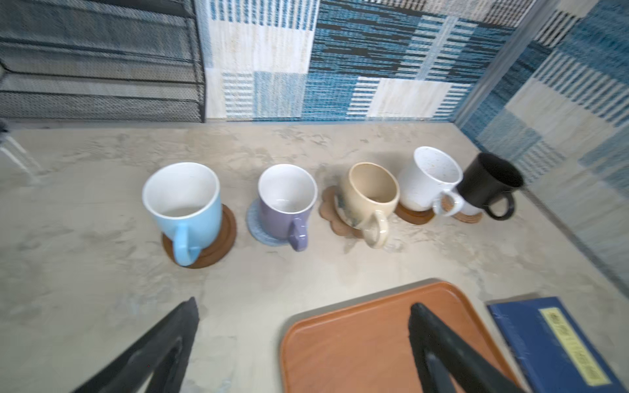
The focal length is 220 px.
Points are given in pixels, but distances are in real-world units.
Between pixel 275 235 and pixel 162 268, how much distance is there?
16.5 centimetres

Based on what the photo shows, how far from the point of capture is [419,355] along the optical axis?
0.292ft

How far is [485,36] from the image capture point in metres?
0.58

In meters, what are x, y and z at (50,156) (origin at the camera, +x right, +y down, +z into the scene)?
(-0.450, -0.056, 0.394)

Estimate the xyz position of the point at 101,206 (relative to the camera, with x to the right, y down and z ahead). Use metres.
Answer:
(-0.322, 0.025, 0.353)

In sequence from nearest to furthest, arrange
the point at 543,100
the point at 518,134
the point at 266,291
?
the point at 266,291 < the point at 543,100 < the point at 518,134

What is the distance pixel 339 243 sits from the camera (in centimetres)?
38.7

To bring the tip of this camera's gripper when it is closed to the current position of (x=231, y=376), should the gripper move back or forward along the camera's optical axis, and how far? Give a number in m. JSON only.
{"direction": "forward", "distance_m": 0.163}

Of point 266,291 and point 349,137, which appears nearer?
point 266,291

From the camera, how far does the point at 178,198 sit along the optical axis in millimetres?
304

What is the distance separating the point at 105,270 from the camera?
0.30 meters

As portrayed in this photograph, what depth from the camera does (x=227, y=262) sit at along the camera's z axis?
0.33m

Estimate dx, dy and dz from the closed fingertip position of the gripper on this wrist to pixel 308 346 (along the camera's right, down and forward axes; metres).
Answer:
(0.010, 0.138, 0.190)

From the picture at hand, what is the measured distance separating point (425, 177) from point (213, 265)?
1.227 feet

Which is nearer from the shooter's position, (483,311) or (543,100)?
(483,311)

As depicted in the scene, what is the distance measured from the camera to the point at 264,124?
0.55 metres

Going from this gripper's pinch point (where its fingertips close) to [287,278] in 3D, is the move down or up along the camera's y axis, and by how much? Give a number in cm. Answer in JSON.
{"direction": "down", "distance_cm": 7.6}

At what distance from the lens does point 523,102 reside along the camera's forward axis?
0.60m

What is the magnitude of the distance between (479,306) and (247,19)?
0.64 m

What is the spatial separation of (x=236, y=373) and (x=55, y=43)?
0.56 metres

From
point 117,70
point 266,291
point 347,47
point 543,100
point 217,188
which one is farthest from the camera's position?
point 543,100

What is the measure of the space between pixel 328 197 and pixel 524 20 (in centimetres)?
68.4

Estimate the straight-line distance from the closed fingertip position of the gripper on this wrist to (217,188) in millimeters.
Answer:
216

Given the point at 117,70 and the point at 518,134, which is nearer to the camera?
the point at 117,70

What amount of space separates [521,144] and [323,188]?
603 millimetres

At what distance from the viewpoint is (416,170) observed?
39.4 cm

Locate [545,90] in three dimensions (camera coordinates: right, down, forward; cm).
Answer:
(61.9, -23.6, 55.8)
